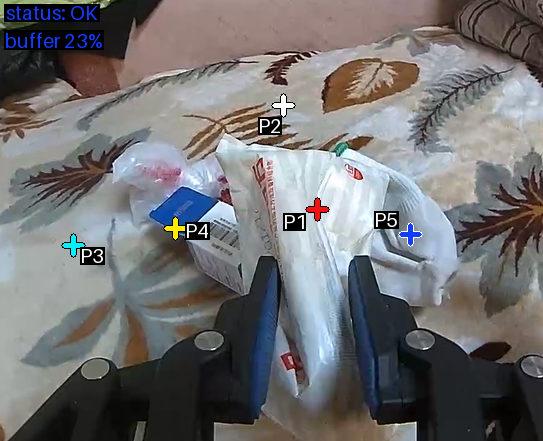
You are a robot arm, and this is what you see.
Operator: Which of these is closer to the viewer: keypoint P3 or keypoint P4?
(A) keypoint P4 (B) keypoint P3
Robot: A
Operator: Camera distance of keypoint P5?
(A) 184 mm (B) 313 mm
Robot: A
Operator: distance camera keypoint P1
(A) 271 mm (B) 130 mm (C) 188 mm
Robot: B
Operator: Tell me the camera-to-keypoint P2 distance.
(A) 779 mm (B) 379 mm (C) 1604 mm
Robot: B
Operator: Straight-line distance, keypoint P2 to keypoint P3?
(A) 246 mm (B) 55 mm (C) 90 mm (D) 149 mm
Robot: A
